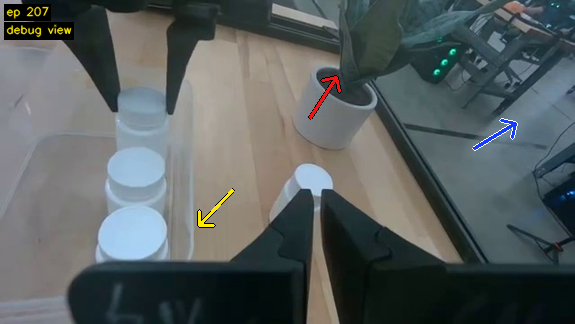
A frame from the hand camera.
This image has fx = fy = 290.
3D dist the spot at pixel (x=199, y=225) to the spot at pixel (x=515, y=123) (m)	4.35
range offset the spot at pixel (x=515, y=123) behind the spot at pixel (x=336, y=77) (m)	3.12
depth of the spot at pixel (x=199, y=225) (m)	0.26
